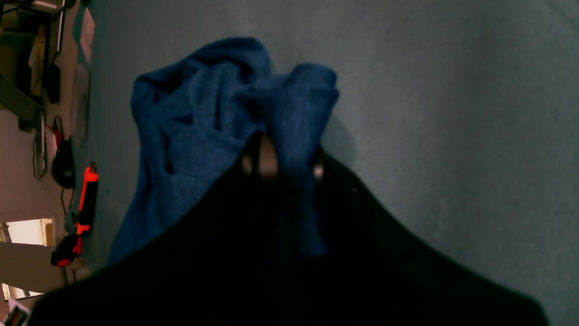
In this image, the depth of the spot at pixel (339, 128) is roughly eleven centimetres.
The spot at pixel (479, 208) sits eight centimetres from the camera.
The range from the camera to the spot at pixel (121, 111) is thirty-two centimetres.
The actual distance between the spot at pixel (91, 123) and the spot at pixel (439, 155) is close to fifty-one centimetres.
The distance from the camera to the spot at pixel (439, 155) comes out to nine centimetres.
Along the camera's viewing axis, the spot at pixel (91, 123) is forty-one centimetres out.
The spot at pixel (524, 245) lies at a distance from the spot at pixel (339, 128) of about seven centimetres.
